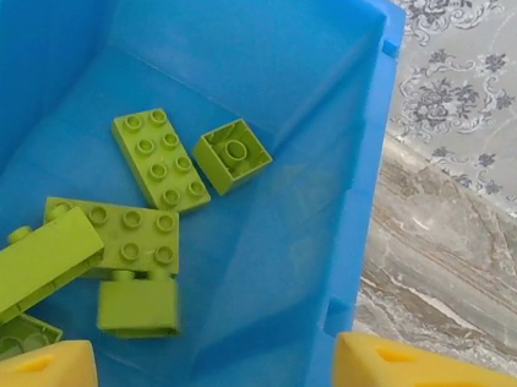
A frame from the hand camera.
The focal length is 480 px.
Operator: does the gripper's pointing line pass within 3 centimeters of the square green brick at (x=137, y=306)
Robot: no
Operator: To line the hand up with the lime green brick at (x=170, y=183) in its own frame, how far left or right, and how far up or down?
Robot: left: 2.1 centimeters and down: 4.1 centimeters
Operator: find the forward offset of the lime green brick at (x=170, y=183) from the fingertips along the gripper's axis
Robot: approx. 16.3 centimeters
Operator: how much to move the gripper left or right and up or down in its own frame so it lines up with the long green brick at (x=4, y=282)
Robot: left: 7.3 centimeters and down: 3.3 centimeters
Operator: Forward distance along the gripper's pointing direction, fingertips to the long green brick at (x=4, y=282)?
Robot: approx. 6.8 centimeters
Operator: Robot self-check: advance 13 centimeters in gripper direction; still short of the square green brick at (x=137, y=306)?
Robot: no
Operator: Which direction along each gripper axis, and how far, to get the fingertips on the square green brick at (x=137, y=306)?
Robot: left: 3.2 centimeters, down: 6.9 centimeters and forward: 9.6 centimeters
